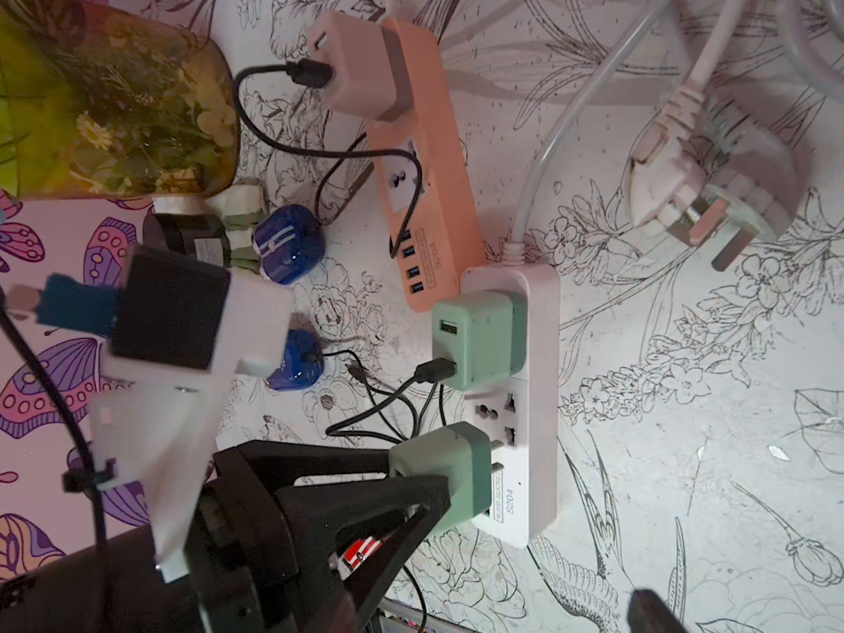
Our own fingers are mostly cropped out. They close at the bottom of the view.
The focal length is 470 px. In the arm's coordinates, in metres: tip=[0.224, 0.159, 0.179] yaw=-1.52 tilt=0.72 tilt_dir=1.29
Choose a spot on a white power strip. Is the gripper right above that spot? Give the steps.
White power strip: pixel (539, 349)
Where the gripper would land: (726, 395)
Offset right in the picture ≈ -0.092 m
Offset up in the picture ≈ 0.012 m
Picture right, in the arm's axes = (cos(yaw), sin(yaw)) = (cos(-1.52), sin(-1.52)) = (0.051, -0.999)
Picture up, in the arm's axes = (-sin(yaw), cos(yaw)) = (0.999, 0.051)
Move = offset right × picture right + offset up × picture up = -0.092 × (0.051, -0.999) + 0.012 × (0.999, 0.051) = (0.007, 0.093) m
New position = tip + move = (0.224, 0.159) + (0.007, 0.093) = (0.231, 0.252) m
Distance to move = √(0.007² + 0.093²) = 0.093 m
Lined up (within 0.02 m)? 0.093 ≥ 0.02, so no
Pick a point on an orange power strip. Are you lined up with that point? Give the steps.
Orange power strip: pixel (424, 162)
Where the gripper would land: (726, 395)
Offset right in the picture ≈ -0.168 m
Offset up in the picture ≈ 0.107 m
Picture right, in the arm's axes = (cos(yaw), sin(yaw)) = (cos(-1.52), sin(-1.52)) = (0.051, -0.999)
Picture up, in the arm's axes = (-sin(yaw), cos(yaw)) = (0.999, 0.051)
Move = offset right × picture right + offset up × picture up = -0.168 × (0.051, -0.999) + 0.107 × (0.999, 0.051) = (0.098, 0.173) m
New position = tip + move = (0.224, 0.159) + (0.098, 0.173) = (0.322, 0.332) m
Distance to move = √(0.098² + 0.173²) = 0.199 m
Lined up (within 0.02 m)? 0.199 ≥ 0.02, so no
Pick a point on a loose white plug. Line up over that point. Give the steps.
Loose white plug: pixel (667, 171)
Where the gripper would land: (726, 395)
Offset right in the picture ≈ -0.025 m
Offset up in the picture ≈ 0.093 m
Picture right, in the arm's axes = (cos(yaw), sin(yaw)) = (cos(-1.52), sin(-1.52)) = (0.051, -0.999)
Picture up, in the arm's axes = (-sin(yaw), cos(yaw)) = (0.999, 0.051)
Move = offset right × picture right + offset up × picture up = -0.025 × (0.051, -0.999) + 0.093 × (0.999, 0.051) = (0.092, 0.030) m
New position = tip + move = (0.224, 0.159) + (0.092, 0.030) = (0.316, 0.189) m
Distance to move = √(0.092² + 0.030²) = 0.097 m
Lined up already (within 0.02 m)? 0.097 ≥ 0.02, so no
